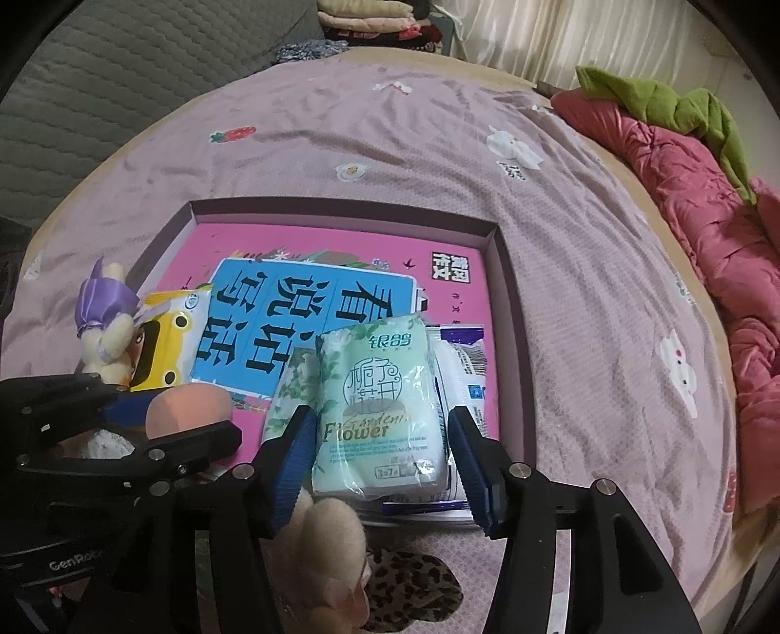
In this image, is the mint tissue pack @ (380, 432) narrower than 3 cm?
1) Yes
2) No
2
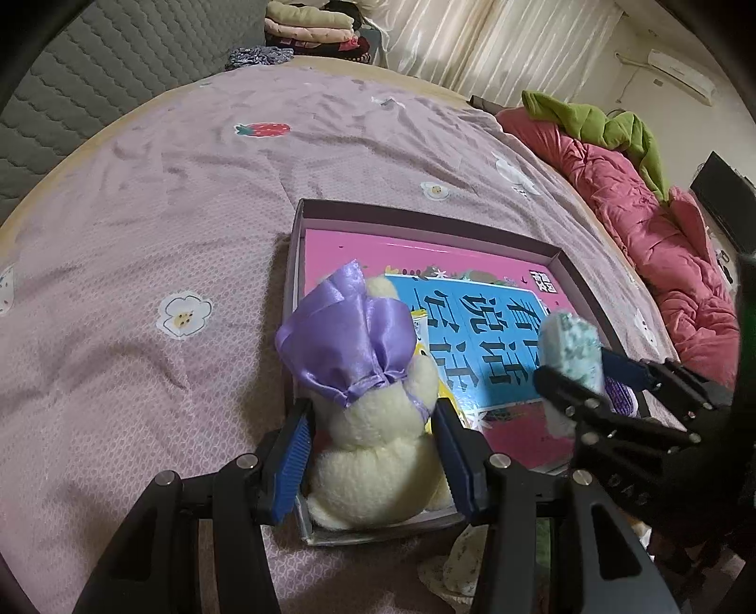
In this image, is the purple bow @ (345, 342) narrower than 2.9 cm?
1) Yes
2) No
2
